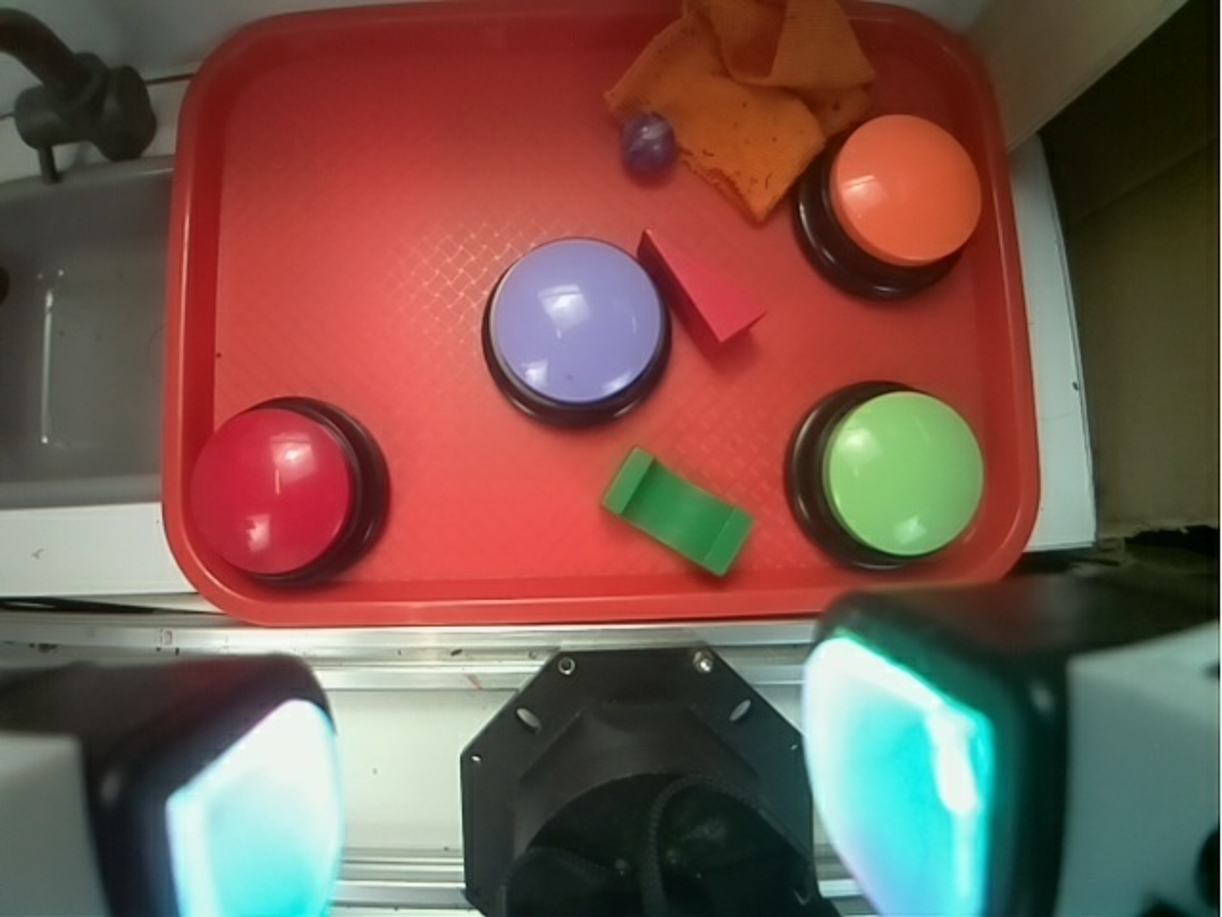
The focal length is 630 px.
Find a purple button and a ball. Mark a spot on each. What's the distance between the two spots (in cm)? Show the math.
Purple button: at (573, 331), depth ≈ 26.8 cm
Ball: at (652, 144), depth ≈ 28.5 cm
Gap in the image plane ≈ 9.7 cm
Depth gap = 28.5 - 26.8 = 1.7 cm
Distance = √(gap in the image plane² + depth gap²) = √(9.7² + 1.7²) = 9.8 cm
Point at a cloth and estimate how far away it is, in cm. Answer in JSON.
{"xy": [757, 94], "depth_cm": 28.9}
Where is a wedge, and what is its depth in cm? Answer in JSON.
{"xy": [701, 287], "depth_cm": 26.8}
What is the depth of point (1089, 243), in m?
0.311
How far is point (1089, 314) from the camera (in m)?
0.309
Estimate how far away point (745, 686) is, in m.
0.265
